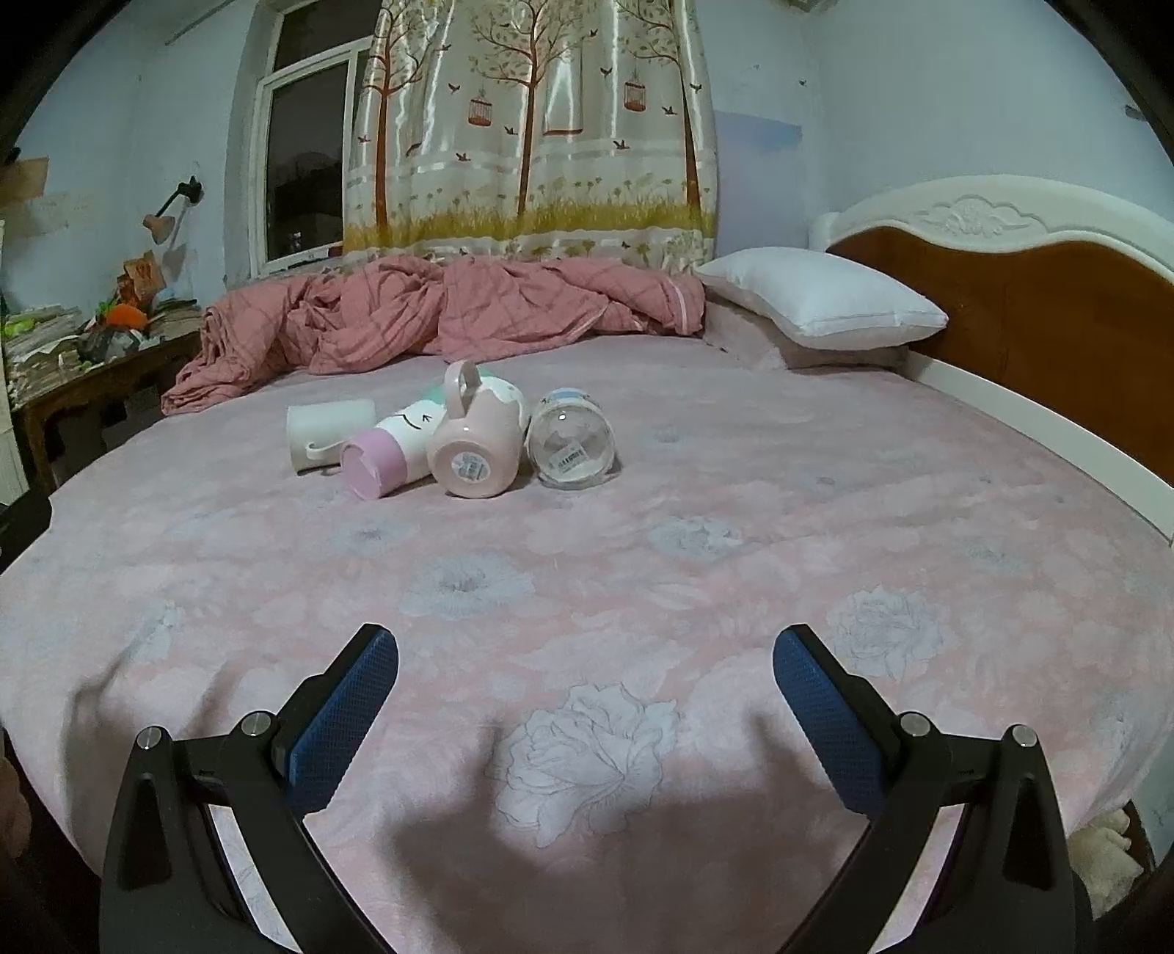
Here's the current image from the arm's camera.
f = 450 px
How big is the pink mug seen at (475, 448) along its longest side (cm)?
11.9cm
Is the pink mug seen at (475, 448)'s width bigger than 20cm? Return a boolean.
false
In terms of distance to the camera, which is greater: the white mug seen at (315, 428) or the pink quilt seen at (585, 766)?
the white mug
